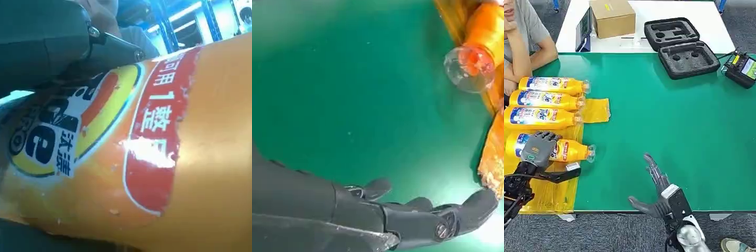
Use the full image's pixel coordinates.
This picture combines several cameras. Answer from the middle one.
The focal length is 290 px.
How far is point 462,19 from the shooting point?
1.280ft

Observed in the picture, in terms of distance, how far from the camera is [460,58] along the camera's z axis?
13.86 inches

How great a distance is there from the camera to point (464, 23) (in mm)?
394

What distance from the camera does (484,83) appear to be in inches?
14.40

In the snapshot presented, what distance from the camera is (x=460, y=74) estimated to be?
367mm

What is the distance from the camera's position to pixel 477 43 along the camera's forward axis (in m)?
0.34

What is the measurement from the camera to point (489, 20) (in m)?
0.35
